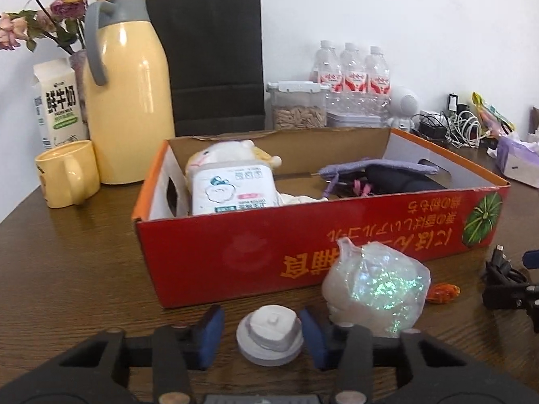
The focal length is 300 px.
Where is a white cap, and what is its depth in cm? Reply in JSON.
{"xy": [271, 336], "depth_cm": 15.3}
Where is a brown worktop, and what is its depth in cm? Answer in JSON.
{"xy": [63, 259], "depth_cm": 25.6}
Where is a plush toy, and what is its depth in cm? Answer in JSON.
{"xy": [225, 154], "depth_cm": 25.3}
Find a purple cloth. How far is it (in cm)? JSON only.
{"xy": [360, 166], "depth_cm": 31.4}
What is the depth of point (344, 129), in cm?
39.3
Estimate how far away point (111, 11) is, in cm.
29.4
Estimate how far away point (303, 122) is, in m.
0.54
